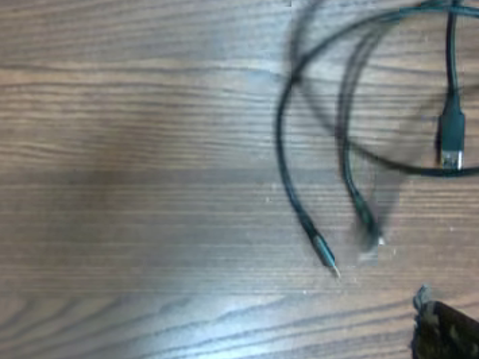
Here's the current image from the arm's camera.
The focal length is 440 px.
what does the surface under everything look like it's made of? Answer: wood, or something wood-look
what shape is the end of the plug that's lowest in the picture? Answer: thin and pointy, like a pin
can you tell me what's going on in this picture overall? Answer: a few dark cables with plugs on their ends are lying loosely on a brown, wood-grain surface. they're mostly over on the right, and the left side is empty. part of something black pokes in at the bottom right corner, and some of the shot is blurry.
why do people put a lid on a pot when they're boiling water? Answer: the lid keeps the heat in, so the water boils faster.
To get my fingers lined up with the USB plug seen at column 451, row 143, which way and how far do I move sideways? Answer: right 16.5 centimetres
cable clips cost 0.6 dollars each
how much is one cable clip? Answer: one cable clip costs 0.6 dollars.
